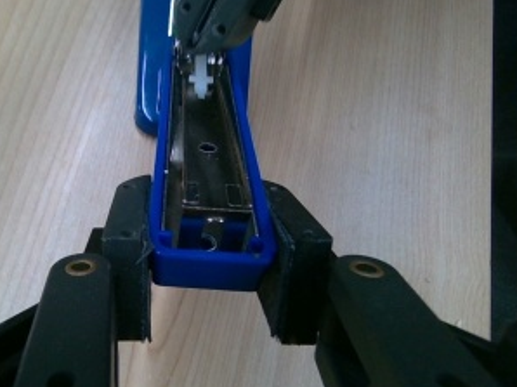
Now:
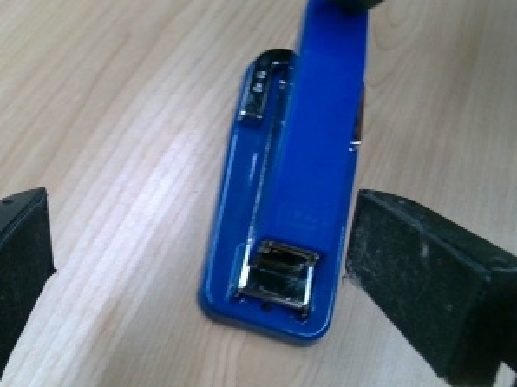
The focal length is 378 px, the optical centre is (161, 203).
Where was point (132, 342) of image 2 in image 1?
[89, 167]
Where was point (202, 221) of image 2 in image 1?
[129, 63]
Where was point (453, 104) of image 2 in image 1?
out of view
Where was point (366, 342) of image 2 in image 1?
[280, 128]
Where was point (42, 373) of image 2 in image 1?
[18, 205]
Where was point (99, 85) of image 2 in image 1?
out of view
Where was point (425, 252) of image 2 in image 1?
on the gripper
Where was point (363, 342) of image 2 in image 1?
[277, 129]
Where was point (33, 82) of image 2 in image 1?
out of view
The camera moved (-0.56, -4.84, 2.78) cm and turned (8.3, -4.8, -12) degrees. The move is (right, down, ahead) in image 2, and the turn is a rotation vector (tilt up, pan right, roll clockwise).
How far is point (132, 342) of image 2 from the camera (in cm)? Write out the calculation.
Match in image 1: (89, 167)
Lens distortion: small
Without the rotation = (89, 167) rotated by (-8.3, 4.8, 12) degrees = (125, 211)
Shift in y = 211 - 342 = -131 px
Pixels from centre = 211 - 203 = 8 px
Depth = (focal length · move down - pixels from centre · move ahead) / shift = (378 · (-4.84) - 8 · 2.78) / (-131) = (-1829.52 - 22.24) / (-131) = -1851.76 / (-131) = 14.1 cm
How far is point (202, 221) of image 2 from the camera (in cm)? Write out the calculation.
Match in image 1: (129, 63)
Lens distortion: small
Without the rotation = (129, 63) rotated by (-8.3, 4.8, 12) degrees = (184, 122)
Shift in y = 122 - 221 = -99 px
Pixels from centre = 122 - 203 = -81 px
Depth = (focal length · move down - pixels from centre · move ahead) / shift = (378 · (-4.84) - (-81) · 2.78) / (-99) = (-1829.52 - (-225.18)) / (-99) = -1604.34 / (-99) = 16.2 cm
